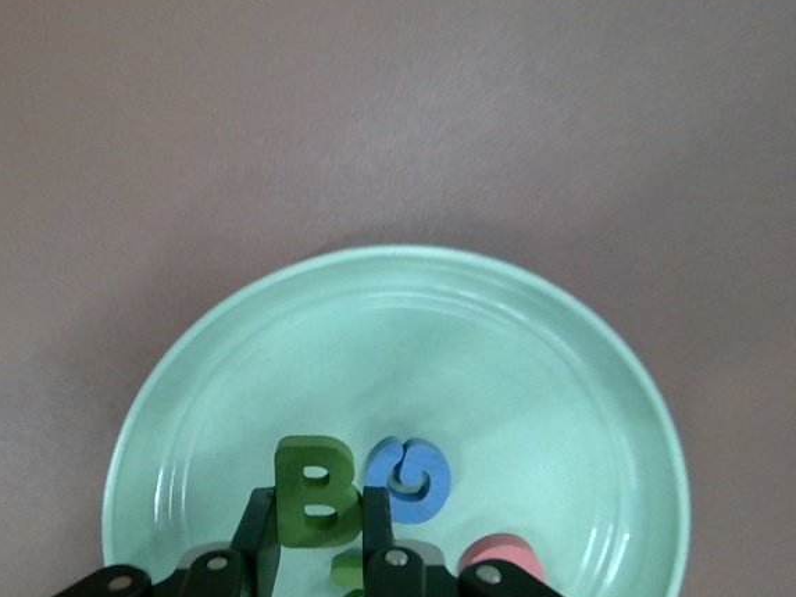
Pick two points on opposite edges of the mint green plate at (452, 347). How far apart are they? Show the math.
Physical size: about 17.9 cm
Edges: (140, 391), (683, 468)
Apparent size = sqrt((683 - 140)^2 + (468 - 391)^2) = 548 px
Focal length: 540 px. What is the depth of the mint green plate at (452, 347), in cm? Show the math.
Distance from the camera = focal length * physical size / apparent size = 540 * 17.9 / 548 = 17.6 cm
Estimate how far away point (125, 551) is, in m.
0.183
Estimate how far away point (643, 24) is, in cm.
18.4
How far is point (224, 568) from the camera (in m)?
0.114
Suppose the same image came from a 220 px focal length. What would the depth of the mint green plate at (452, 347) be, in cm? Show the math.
Distance from the camera = focal length * physical size / apparent size = 220 * 17.9 / 548 = 7.2 cm
